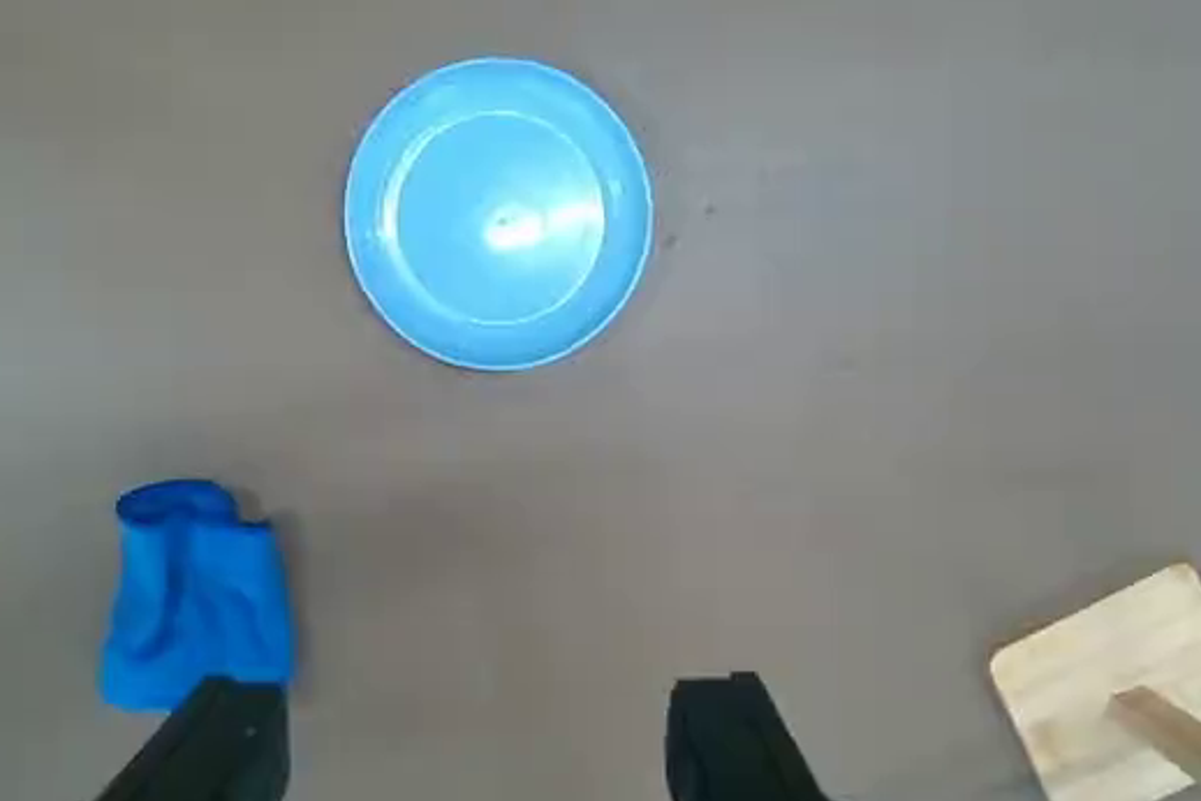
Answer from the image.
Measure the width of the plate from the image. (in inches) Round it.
about 8 inches
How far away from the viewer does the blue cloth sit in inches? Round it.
about 24 inches
